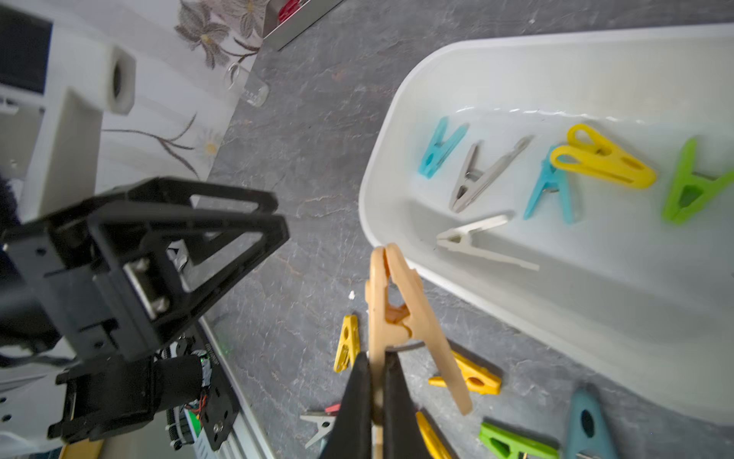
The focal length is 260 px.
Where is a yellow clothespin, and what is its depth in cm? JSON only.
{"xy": [600, 160], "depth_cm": 17.0}
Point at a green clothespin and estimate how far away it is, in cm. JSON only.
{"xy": [505, 443], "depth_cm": 18.5}
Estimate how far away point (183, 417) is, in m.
0.413
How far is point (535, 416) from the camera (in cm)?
18.1
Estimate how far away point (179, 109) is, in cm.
51.6
